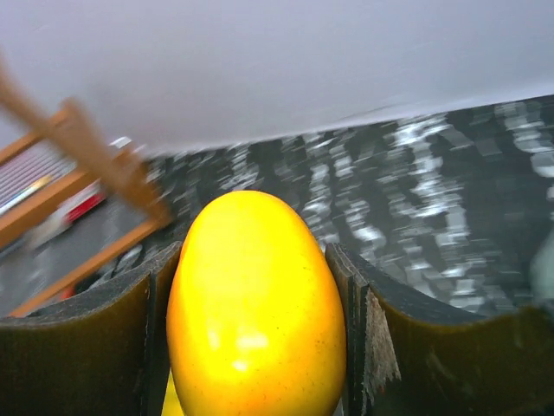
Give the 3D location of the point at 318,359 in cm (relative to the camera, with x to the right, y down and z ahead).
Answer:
(1.1, 4.1, 9.3)

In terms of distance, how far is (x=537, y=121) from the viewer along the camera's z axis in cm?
41.8

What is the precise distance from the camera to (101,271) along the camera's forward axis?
0.51 meters

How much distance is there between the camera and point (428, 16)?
1.209ft

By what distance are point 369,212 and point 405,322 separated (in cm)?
37.5

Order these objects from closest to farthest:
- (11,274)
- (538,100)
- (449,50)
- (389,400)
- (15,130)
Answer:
(389,400), (449,50), (538,100), (15,130), (11,274)

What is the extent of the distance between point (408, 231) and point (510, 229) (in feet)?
0.35

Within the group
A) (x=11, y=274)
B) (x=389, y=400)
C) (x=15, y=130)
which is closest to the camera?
(x=389, y=400)

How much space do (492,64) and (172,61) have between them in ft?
1.32

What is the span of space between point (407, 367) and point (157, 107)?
1.736 ft

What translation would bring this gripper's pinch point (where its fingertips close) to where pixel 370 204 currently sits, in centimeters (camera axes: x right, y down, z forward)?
(12.6, -2.6, 28.5)

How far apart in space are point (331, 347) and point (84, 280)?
20.53 inches

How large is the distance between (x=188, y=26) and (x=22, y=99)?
197mm

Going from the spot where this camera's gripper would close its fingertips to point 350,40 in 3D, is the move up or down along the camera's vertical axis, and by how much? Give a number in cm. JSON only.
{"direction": "up", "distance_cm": 21.9}

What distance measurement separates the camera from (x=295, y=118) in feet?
1.67

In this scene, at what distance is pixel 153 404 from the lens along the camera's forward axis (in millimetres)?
97

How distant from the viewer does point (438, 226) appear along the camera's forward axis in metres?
0.39

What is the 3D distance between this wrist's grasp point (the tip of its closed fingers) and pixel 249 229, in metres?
0.03

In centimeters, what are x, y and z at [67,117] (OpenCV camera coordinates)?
(-25.3, -11.3, 40.7)

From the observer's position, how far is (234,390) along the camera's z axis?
0.280 feet

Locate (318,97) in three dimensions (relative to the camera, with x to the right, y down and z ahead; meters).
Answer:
(0.058, -0.158, 0.474)

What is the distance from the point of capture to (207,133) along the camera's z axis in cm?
55.1

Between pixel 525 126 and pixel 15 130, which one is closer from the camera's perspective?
pixel 525 126

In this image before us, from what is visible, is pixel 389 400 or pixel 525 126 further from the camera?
pixel 525 126

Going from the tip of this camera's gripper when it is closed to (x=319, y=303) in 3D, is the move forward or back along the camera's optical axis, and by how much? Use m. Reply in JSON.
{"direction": "back", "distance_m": 0.046}

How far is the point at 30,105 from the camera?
1.034ft

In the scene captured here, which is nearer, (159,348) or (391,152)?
(159,348)
